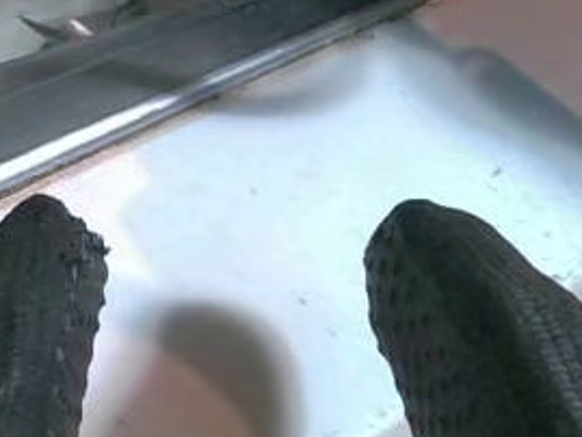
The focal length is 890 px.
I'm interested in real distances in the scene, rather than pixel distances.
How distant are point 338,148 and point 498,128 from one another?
0.03 m

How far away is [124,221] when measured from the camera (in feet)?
0.44

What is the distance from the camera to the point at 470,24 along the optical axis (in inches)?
7.47

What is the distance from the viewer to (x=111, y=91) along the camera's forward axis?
0.14m

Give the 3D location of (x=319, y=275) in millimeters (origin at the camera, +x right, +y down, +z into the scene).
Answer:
(4, 9, 139)

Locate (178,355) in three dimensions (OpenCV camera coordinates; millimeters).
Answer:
(-16, 20, 122)

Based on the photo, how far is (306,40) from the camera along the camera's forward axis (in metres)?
0.17

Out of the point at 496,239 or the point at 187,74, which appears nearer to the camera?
the point at 496,239

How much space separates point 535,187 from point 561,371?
100mm

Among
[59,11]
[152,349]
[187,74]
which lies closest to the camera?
[152,349]

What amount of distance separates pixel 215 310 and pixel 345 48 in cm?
7.0

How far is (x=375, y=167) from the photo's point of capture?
0.16 meters

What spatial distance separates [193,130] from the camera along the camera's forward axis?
151mm

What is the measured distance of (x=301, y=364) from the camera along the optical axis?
127mm

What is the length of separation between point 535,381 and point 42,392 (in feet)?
0.12

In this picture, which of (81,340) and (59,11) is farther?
(59,11)

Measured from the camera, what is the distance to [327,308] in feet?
0.44

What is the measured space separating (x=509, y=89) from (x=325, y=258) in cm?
6.3

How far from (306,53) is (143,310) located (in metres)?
0.07

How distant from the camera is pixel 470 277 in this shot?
82 millimetres

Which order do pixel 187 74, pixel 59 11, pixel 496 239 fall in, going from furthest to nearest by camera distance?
1. pixel 59 11
2. pixel 187 74
3. pixel 496 239

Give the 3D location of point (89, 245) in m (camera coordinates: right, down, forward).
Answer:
(-0.022, 0.003, 0.092)

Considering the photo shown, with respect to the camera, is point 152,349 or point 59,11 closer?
point 152,349
